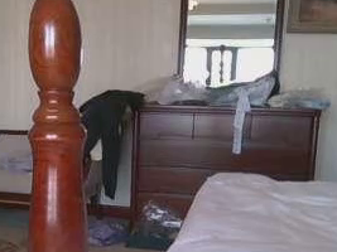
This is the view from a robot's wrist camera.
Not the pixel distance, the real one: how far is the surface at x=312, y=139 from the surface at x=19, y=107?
about 2.19 metres

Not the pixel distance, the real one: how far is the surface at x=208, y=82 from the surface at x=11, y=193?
about 1.58 metres

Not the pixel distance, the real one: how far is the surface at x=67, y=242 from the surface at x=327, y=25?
about 3.20 metres

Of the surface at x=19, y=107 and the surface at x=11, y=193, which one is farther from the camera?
the surface at x=19, y=107

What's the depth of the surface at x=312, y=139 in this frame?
about 3.16 metres

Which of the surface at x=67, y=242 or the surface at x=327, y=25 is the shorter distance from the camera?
the surface at x=67, y=242

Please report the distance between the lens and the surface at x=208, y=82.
about 3.67 metres

